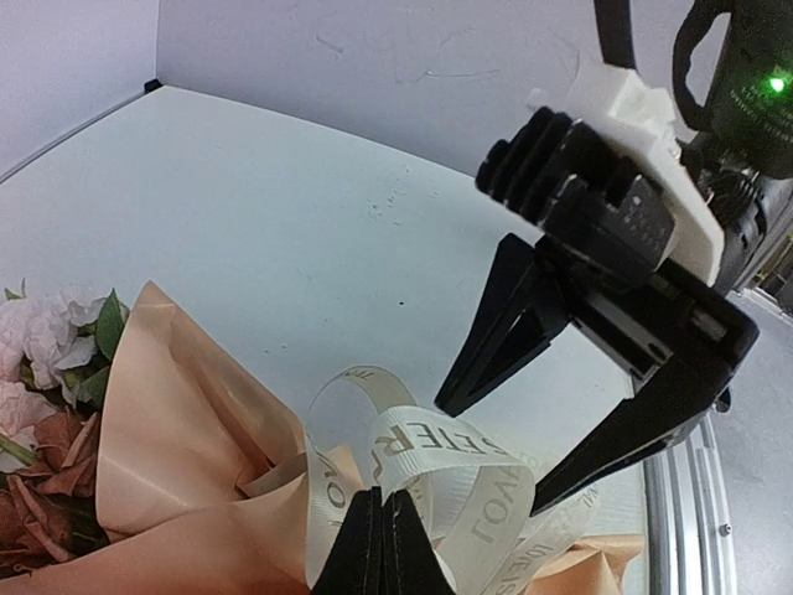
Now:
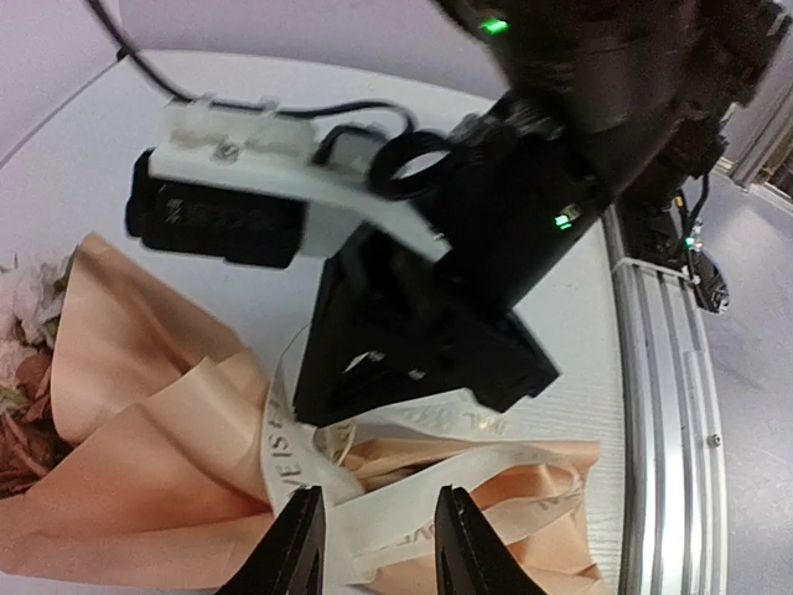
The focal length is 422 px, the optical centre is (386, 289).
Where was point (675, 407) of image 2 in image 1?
[692, 500]
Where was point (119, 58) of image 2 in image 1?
[148, 90]
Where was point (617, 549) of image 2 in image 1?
out of view
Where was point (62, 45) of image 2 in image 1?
[96, 60]
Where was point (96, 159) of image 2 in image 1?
[119, 191]
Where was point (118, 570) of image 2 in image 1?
out of view
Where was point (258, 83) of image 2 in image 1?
[295, 144]
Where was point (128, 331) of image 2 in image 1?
[190, 407]
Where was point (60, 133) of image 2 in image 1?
[80, 153]
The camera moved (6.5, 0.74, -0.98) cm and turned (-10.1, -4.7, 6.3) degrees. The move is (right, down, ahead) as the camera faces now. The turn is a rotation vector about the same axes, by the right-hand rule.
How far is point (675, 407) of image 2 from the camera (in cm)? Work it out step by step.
In image 1: (692, 500)
Lens distortion: too large to triangulate
Depth by eye ≈ 27.4 cm
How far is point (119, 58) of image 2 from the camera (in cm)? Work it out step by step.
In image 1: (148, 90)
Lens distortion: too large to triangulate
Depth by eye ≈ 54.9 cm
